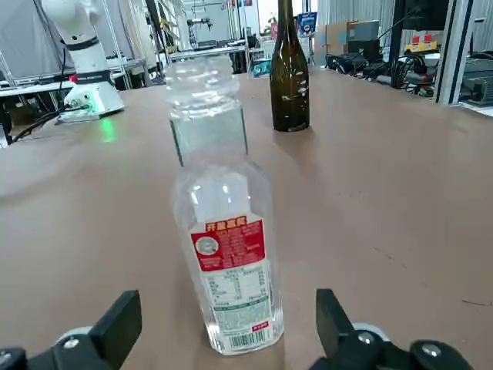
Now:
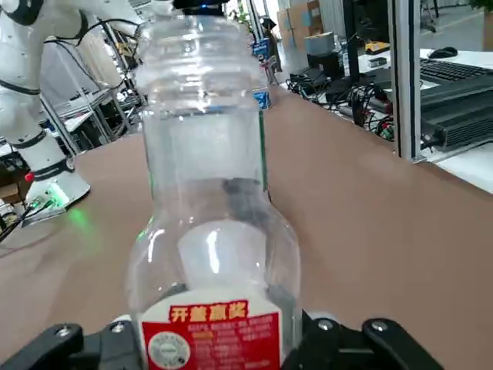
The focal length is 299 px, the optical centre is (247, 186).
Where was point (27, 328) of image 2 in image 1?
[62, 173]
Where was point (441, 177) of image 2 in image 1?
[477, 116]
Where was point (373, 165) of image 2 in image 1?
[409, 108]
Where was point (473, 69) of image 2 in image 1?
out of view
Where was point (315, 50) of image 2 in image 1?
[358, 35]
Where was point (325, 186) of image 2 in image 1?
[361, 116]
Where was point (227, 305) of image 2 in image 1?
moved
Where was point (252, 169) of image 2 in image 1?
moved
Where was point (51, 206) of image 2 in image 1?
[86, 111]
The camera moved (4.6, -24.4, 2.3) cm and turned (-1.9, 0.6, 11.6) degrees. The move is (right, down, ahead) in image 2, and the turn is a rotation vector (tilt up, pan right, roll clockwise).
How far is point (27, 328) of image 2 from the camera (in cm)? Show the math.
Match in image 1: (62, 173)
Lens distortion: small
Corrected for the turn = (62, 173) rotated by (1.9, -0.6, -11.6) degrees = (58, 201)
Shift in y = 201 - 328 = -127 px
Pixels from centre = 201 - 186 = 15 px
Depth = (focal length * move down - pixels from centre * move ahead) / shift = (299 * (-24.4) - 15 * 2.3) / (-127) = (-7295.6 - 34.5) / (-127) = -7330.1 / (-127) = 57.7 cm
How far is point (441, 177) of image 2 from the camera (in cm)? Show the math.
Match in image 1: (477, 116)
Lens distortion: small
Corrected for the turn = (477, 116) rotated by (1.9, -0.6, -11.6) degrees = (455, 61)
Shift in y = 61 - 177 = -116 px
Pixels from centre = 61 - 186 = -125 px
Depth = (focal length * move down - pixels from centre * move ahead) / shift = (299 * (-24.4) - (-125) * 2.3) / (-116) = (-7295.6 - (-287.5)) / (-116) = -7008.1 / (-116) = 60.4 cm
